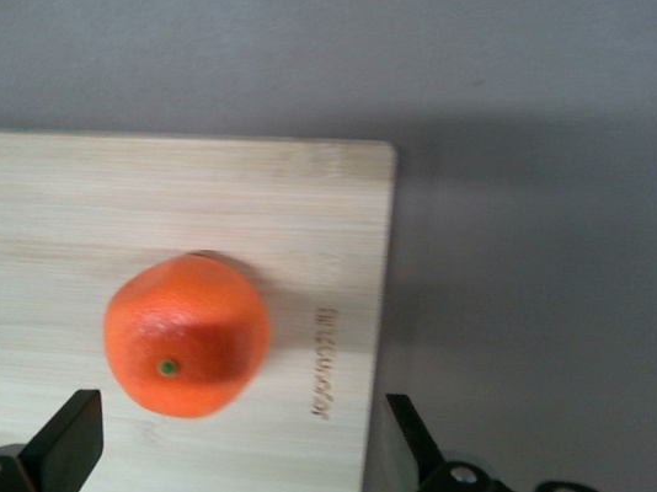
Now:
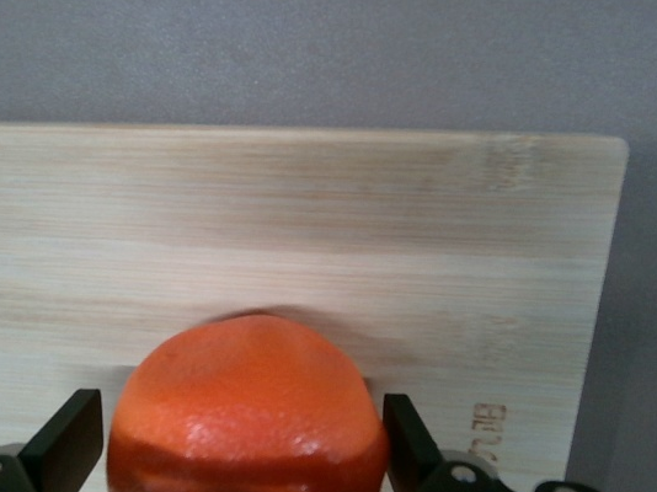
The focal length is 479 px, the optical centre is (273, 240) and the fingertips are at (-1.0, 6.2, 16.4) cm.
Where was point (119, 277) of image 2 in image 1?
[95, 229]
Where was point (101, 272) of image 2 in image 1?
[83, 226]
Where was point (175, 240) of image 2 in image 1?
[129, 206]
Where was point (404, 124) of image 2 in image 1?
[269, 133]
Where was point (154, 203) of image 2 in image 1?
[115, 183]
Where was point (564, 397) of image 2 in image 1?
[370, 304]
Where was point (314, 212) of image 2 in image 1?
[213, 189]
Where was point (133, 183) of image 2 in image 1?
[101, 171]
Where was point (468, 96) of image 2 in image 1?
[307, 116]
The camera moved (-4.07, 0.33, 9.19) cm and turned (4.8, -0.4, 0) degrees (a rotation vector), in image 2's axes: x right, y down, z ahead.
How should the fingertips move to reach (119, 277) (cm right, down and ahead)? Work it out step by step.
Match in image 1: (95, 229)
Lens distortion: small, but the shift is too small to rely on once the turn is undone
Depth by eye ~ 15.7 cm
Right of the camera = (x - centre x) * depth / focal length = (119 - 273) * 15.7 / 479 = -5.0 cm
Down from the camera = (y - centre y) * depth / focal length = (277 - 240) * 15.7 / 479 = 1.2 cm
Offset = (right, down, depth) - fingertips = (-5.0, 1.2, 15.7) - (-1.0, 6.2, 16.4) = (-4.0, -5.0, -0.7) cm
If I closed now, would that point be between the fingertips? no
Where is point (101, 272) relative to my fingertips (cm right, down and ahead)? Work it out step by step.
Match in image 1: (83, 226)
Lens distortion: small, but the shift is too small to rely on once the turn is undone
Depth by eye ~ 15.7 cm
Right of the camera = (x - centre x) * depth / focal length = (101 - 273) * 15.7 / 479 = -5.6 cm
Down from the camera = (y - centre y) * depth / focal length = (272 - 240) * 15.7 / 479 = 1.0 cm
Offset = (right, down, depth) - fingertips = (-5.6, 1.0, 15.7) - (-1.0, 6.2, 16.4) = (-4.6, -5.2, -0.7) cm
If I closed now, would that point be between the fingertips? no
